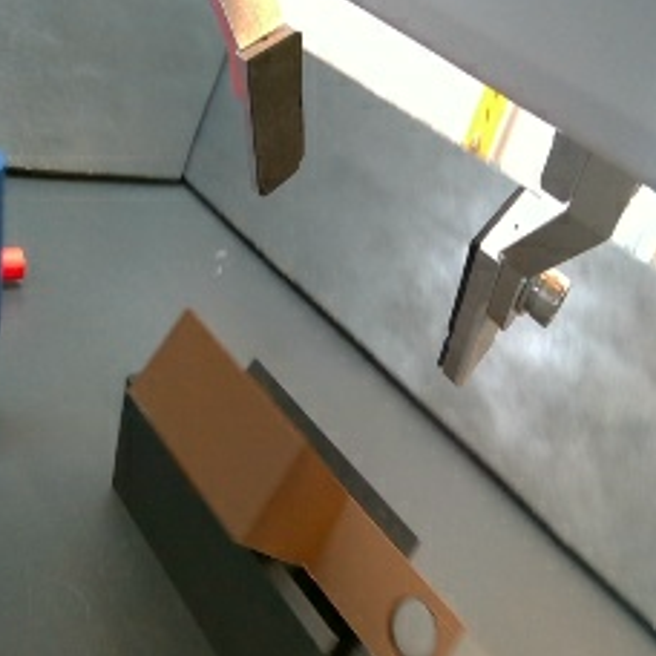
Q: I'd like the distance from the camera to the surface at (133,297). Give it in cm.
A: 33.1 cm.
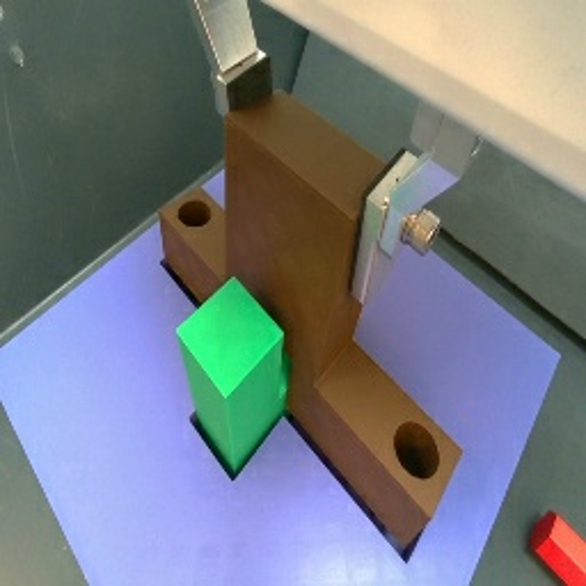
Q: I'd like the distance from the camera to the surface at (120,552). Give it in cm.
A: 15.2 cm.
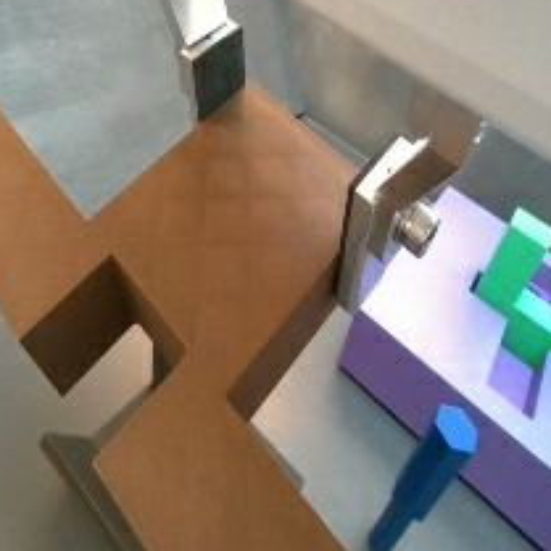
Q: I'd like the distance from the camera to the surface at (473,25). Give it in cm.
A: 6.2 cm.
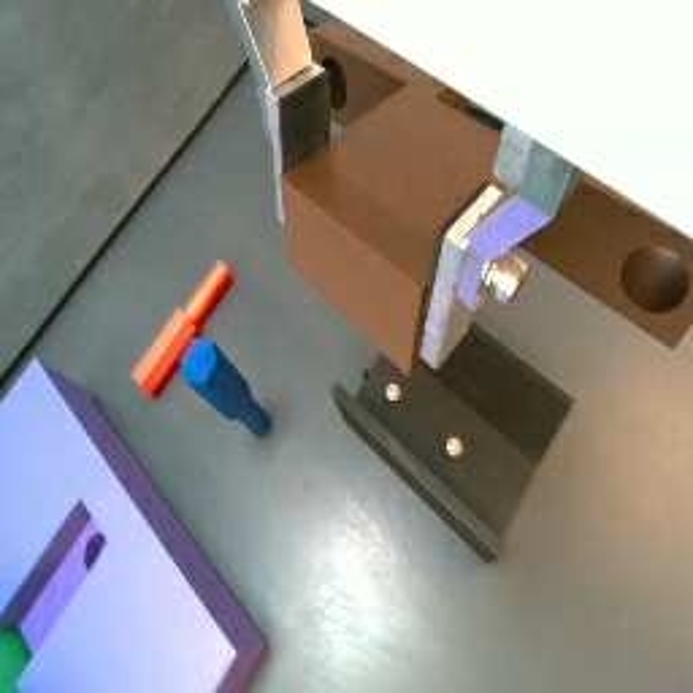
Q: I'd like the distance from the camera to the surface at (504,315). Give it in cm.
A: 31.5 cm.
